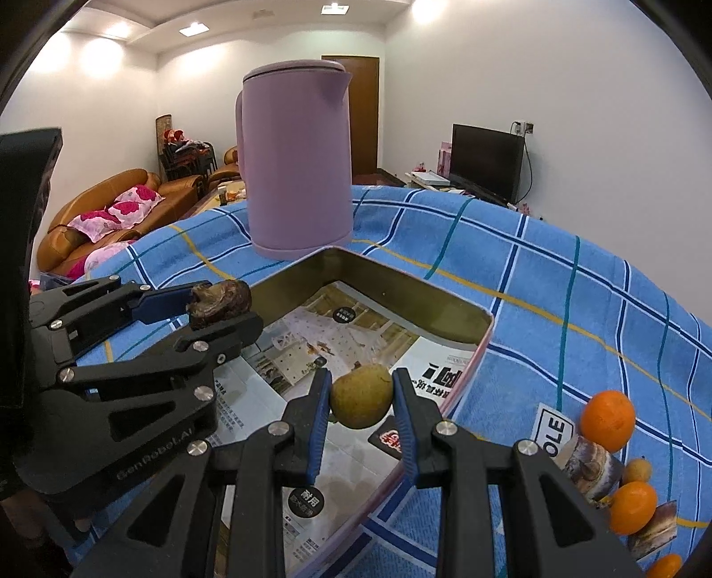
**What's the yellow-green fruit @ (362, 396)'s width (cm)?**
2.7 cm

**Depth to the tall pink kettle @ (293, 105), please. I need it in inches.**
8.2 in

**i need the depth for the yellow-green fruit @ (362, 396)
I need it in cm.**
10.2 cm

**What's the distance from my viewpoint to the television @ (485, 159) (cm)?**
151.1 cm

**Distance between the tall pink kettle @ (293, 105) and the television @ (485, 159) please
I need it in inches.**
70.2 in

